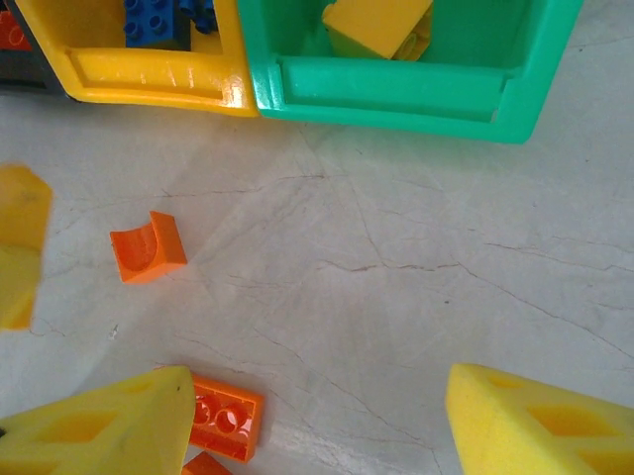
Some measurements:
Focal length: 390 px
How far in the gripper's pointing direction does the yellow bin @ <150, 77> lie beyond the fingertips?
14.4 centimetres.
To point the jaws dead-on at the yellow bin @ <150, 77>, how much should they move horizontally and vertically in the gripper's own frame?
Left: 8.5 centimetres; up: 5.9 centimetres.
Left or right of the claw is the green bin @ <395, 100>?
Right.
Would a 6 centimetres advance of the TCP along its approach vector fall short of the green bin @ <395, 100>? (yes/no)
Yes.
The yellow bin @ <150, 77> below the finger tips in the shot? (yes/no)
No.
